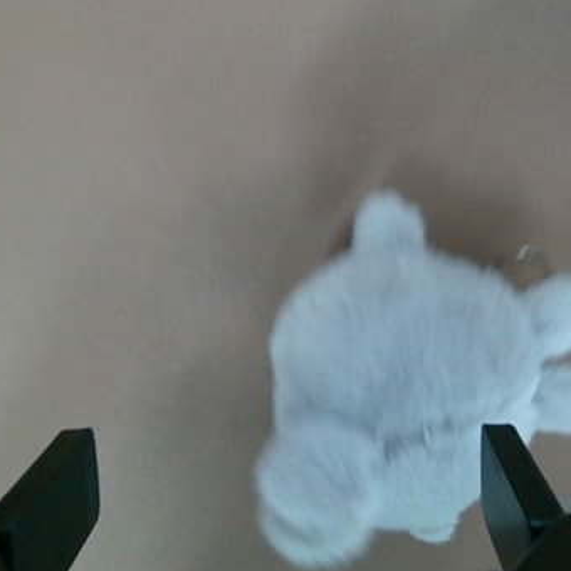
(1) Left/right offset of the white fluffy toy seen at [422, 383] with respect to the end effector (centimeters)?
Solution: right by 3.8
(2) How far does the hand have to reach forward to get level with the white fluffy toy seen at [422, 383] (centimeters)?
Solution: 3.0
